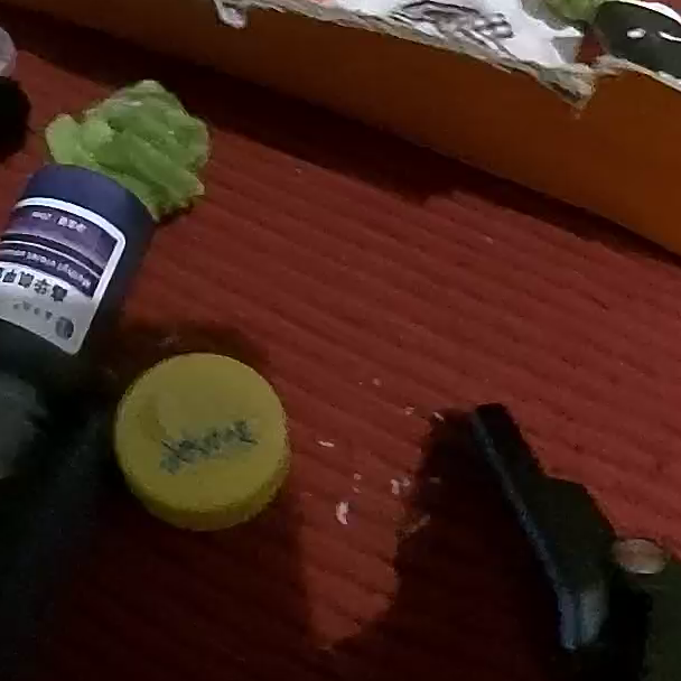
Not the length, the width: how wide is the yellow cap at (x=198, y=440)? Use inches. Roughly 1.1 in
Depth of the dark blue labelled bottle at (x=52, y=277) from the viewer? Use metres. Roughly 0.111 m
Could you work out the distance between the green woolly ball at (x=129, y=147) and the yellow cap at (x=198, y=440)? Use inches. Roughly 2.2 in
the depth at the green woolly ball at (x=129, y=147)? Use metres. Roughly 0.128 m
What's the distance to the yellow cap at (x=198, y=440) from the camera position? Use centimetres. Roughly 10.5 cm
